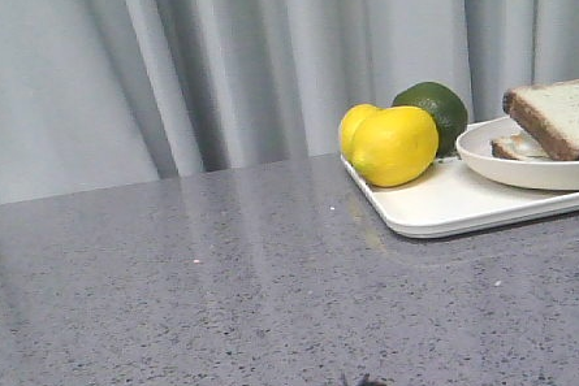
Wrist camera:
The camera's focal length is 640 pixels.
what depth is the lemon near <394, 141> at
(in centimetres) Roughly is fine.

Somewhere near 51 centimetres.

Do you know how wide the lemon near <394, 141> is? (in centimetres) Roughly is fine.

About 7 centimetres across.

